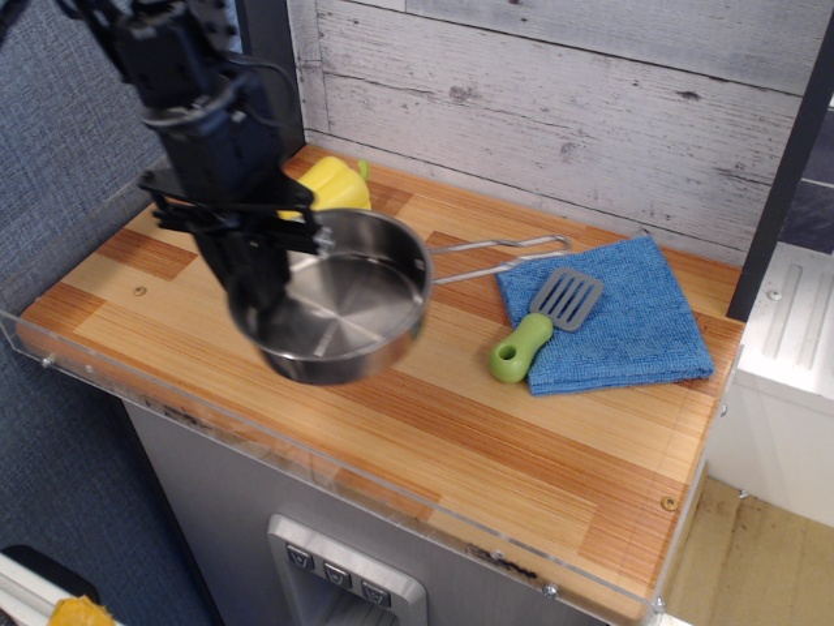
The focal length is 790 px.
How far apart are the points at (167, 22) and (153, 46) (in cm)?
1.1
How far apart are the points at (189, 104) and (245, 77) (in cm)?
3.2
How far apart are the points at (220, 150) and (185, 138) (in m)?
0.01
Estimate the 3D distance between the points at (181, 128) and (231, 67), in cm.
5.1
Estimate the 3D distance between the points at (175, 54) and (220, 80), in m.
0.03
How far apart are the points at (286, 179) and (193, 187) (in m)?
0.04
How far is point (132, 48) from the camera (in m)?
0.31
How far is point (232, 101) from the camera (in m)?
0.34
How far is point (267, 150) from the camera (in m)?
0.37
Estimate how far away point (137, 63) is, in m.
0.32
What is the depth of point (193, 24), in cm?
32.1
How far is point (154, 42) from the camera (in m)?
0.31
